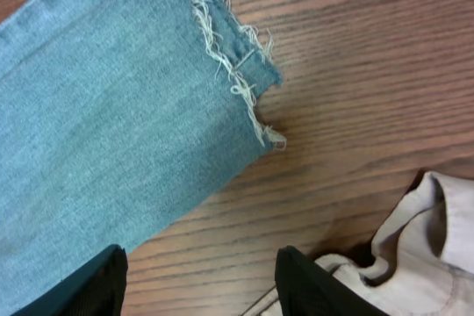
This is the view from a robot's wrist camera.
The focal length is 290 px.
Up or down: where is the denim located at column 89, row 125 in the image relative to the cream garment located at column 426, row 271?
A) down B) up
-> B
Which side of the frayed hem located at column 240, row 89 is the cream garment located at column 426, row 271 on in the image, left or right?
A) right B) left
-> A
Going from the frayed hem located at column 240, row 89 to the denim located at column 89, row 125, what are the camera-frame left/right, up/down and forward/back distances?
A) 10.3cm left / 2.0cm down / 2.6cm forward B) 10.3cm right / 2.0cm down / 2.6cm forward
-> A
